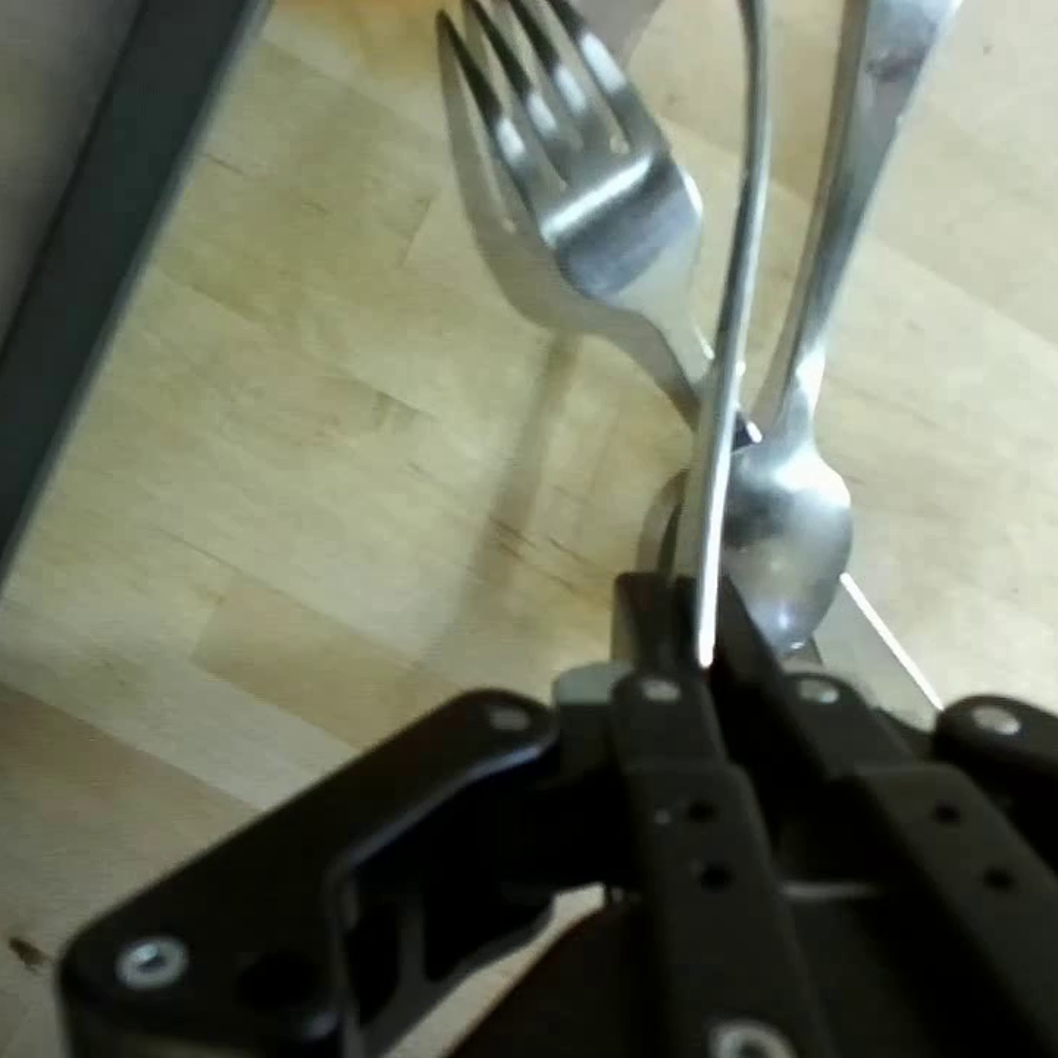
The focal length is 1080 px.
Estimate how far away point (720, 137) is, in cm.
19.7
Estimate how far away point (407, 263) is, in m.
0.205
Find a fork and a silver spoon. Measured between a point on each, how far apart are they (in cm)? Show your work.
Fork: at (579, 149), depth ≈ 18.9 cm
Silver spoon: at (789, 497), depth ≈ 20.8 cm
Difference across the image ≈ 7.4 cm
Depth difference = 20.8 − 18.9 = 1.9 cm
Distance = √(difference across the image² + depth difference²) = √(7.4² + 1.9²) = 7.6 cm
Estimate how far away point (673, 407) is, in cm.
20.9
